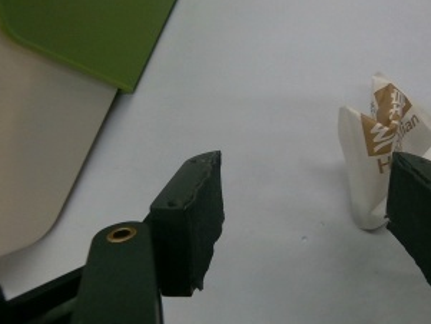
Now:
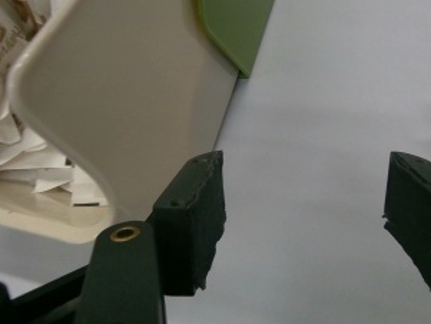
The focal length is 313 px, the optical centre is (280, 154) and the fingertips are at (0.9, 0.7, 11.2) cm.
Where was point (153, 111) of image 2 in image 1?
out of view
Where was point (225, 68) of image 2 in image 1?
[94, 82]
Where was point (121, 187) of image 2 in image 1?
out of view
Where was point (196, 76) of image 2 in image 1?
[19, 100]
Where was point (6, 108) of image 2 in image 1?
out of view
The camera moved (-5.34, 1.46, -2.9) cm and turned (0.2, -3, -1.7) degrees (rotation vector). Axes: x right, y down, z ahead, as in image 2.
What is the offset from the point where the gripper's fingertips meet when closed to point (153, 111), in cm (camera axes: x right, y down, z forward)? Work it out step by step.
In image 1: out of view, so can't triangulate
Depth ~ 12.4 cm
Right of the camera = (x - centre x) * depth / focal length = (153 - 280) * 12.4 / 313 = -5.0 cm
Down from the camera = (y - centre y) * depth / focal length = (111 - 154) * 12.4 / 313 = -1.7 cm
From the fingertips = (right, down, depth) - fingertips = (-5.0, -1.7, 12.4) - (0.9, 0.7, 11.2) = (-5.9, -2.4, 1.2) cm
Between the fingers? no
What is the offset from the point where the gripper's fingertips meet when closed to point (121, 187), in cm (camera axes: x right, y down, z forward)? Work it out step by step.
In image 1: out of view, so can't triangulate
Depth ~ 11.1 cm
Right of the camera = (x - centre x) * depth / focal length = (121 - 280) * 11.1 / 313 = -5.6 cm
Down from the camera = (y - centre y) * depth / focal length = (187 - 154) * 11.1 / 313 = 1.2 cm
From the fingertips = (right, down, depth) - fingertips = (-5.6, 1.2, 11.1) - (0.9, 0.7, 11.2) = (-6.5, 0.5, -0.1) cm
Between the fingers? no
